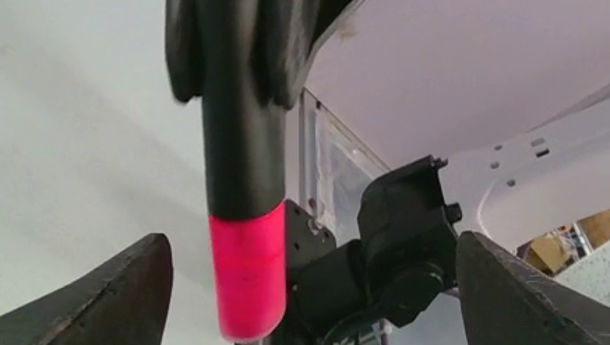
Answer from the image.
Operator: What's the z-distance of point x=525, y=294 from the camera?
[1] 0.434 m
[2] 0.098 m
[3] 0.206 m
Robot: 2
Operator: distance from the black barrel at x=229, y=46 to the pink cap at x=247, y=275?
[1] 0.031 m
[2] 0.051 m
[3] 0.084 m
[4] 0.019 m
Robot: 2
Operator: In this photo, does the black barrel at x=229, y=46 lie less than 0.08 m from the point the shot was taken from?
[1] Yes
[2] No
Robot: 2
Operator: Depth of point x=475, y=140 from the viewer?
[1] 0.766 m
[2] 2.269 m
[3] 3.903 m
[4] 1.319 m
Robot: 1
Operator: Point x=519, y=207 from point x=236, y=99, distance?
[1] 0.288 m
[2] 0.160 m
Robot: 1
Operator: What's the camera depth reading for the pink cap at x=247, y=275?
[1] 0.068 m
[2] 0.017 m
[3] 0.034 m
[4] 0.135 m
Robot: 4
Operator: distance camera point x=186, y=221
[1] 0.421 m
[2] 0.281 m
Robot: 1
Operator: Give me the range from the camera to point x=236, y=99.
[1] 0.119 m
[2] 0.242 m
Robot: 1
